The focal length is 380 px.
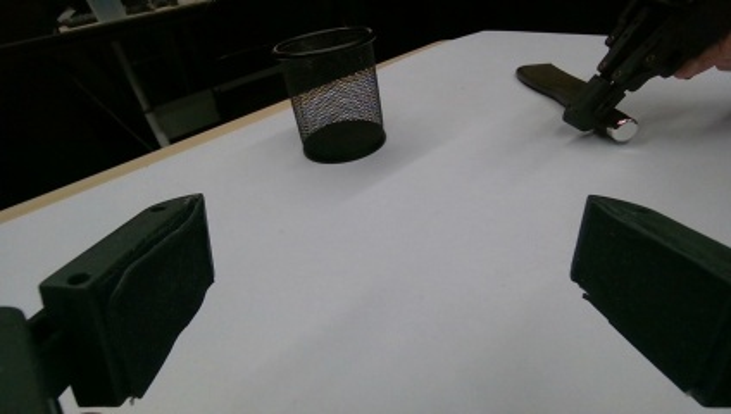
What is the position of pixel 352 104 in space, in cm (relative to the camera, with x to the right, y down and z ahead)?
(-1.1, -8.8, 31.9)

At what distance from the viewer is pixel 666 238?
0.223ft

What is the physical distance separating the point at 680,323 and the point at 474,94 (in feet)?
1.339

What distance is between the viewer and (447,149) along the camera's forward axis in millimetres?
338

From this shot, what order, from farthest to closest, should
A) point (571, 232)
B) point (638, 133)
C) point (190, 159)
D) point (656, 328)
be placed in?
point (190, 159), point (638, 133), point (571, 232), point (656, 328)

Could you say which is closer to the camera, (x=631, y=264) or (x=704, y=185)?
(x=631, y=264)

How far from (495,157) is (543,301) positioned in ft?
0.497

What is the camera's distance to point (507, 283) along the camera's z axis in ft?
0.669

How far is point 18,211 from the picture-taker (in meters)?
0.401

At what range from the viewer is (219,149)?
0.417m

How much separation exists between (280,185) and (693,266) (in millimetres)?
299

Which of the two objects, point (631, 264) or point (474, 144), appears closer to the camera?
point (631, 264)

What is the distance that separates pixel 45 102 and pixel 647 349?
1721 millimetres

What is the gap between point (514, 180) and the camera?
28.2 cm

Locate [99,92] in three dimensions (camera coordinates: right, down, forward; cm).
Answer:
(-111.7, -48.2, 155.3)

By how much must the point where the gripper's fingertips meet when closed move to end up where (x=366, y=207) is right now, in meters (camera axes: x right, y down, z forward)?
(-0.009, -0.002, 0.170)

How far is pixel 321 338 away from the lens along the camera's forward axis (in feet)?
0.632

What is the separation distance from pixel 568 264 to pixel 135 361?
0.690 ft

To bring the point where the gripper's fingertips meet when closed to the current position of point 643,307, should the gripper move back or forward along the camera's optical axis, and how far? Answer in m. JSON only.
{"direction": "back", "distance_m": 0.039}

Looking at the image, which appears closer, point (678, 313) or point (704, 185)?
point (678, 313)

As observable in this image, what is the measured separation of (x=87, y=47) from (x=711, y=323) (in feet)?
3.904

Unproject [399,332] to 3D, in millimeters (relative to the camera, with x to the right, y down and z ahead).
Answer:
(17, 63, 189)

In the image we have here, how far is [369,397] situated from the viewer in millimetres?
164

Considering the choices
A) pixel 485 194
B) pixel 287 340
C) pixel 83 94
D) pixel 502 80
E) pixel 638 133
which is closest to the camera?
pixel 287 340

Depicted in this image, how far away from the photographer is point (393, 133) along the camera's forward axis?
15.02 inches

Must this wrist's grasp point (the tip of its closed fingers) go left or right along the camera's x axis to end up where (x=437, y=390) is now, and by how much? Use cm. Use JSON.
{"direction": "right", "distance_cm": 2.1}

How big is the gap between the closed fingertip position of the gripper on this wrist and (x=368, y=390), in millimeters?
97
